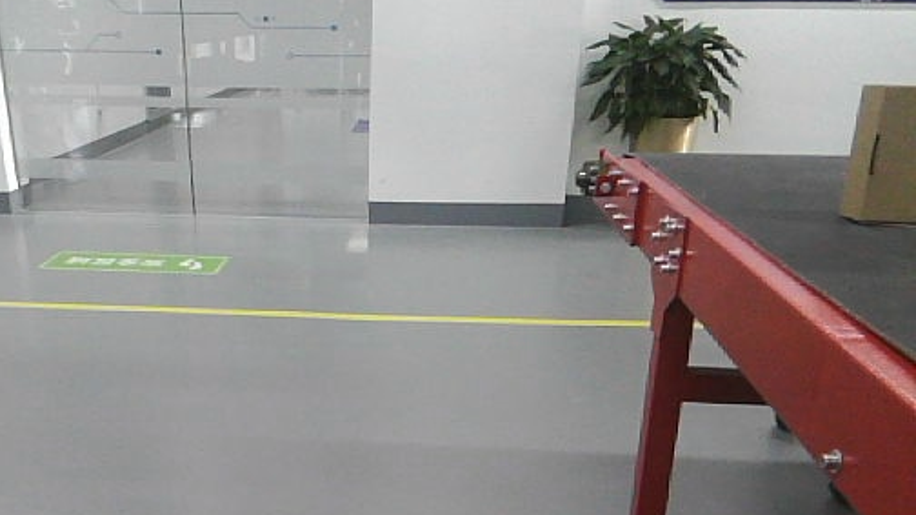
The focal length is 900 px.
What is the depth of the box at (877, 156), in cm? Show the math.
Real span ≈ 15.6 cm
Opposite edges: (877, 86), (877, 221)
Span in pixels = 221 − 86 = 135 px
Depth = focal length × real span / span in pixels = 900 × 15.6 / 135 = 104.0 cm
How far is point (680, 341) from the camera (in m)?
1.223
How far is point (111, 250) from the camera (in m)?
3.792
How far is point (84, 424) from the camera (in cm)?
226.5
